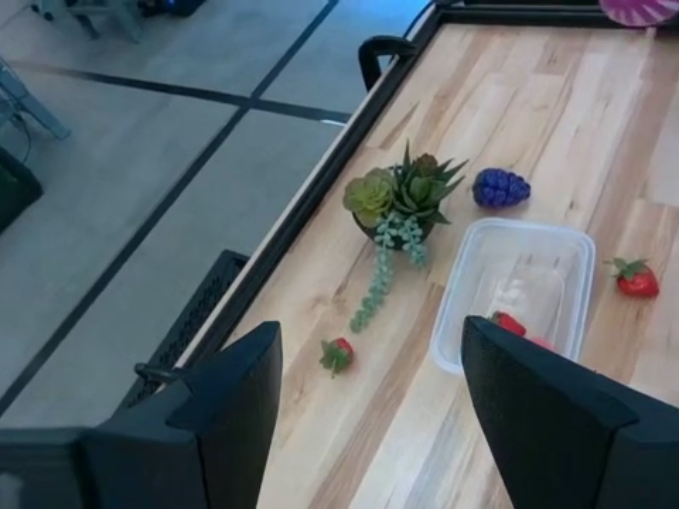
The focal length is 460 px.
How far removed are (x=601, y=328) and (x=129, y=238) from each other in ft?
6.351

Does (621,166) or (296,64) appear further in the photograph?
(296,64)

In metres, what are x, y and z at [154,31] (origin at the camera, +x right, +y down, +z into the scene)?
(-1.260, -1.519, 3.088)

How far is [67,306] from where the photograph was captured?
1.859 m

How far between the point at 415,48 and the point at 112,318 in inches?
60.31

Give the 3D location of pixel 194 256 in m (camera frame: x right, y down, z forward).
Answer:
(-0.574, 0.009, 1.800)

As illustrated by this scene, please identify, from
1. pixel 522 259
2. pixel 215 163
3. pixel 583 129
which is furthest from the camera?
pixel 215 163

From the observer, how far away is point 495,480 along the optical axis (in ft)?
1.305

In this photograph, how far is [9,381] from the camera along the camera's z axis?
1.727 meters

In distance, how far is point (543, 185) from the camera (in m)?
0.552

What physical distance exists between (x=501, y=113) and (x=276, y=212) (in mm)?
1265

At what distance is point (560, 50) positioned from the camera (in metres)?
0.674

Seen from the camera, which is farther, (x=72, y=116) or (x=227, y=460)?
(x=72, y=116)

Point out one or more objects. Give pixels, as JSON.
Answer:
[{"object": "red strawberry", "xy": [509, 325]}]

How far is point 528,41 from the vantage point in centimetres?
70.4

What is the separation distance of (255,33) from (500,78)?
7.801 ft

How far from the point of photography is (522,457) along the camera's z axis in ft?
0.262

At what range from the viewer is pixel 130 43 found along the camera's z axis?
122.03 inches
